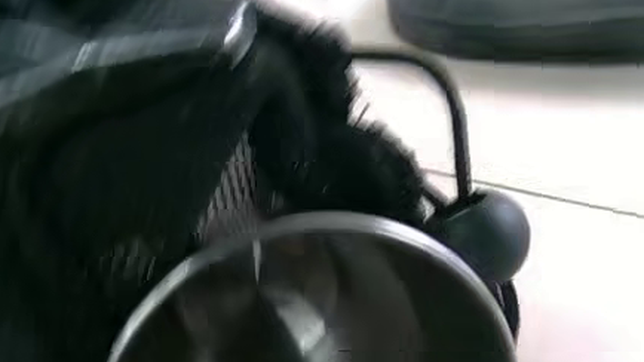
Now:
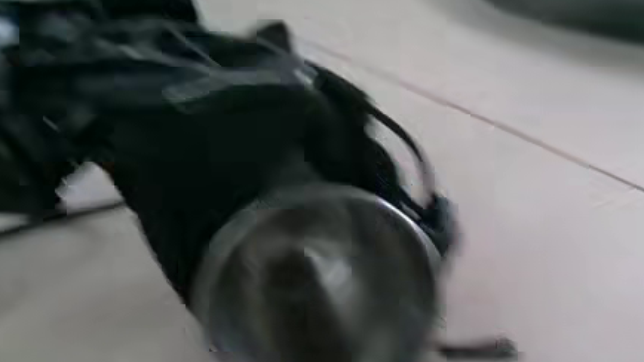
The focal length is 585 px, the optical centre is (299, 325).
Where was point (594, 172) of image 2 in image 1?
out of view
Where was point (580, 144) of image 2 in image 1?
[623, 201]
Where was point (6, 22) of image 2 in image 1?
out of view
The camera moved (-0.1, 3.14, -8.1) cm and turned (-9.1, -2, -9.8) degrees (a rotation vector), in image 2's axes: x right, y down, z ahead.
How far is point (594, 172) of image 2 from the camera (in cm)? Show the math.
Same point in image 1: out of view, so can't triangulate
Depth ≈ 27.3 cm
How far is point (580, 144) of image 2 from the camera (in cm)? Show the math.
Same point in image 1: (623, 201)
Lens distortion: small
Without the rotation = (623, 201) rotated by (9.1, 2, 9.8) degrees = (690, 160)
Parallax in x = 690 − 580 = 110 px
Pixels from centre = 690 − 299 = 391 px
Depth = (focal length × move right − pixels from centre × move ahead) / parallax = (585 × (-0.1) − 391 × (-8.1)) / 110 = (-58.5 − (-3167.1)) / 110 = 3108.6 / 110 = 28.3 cm
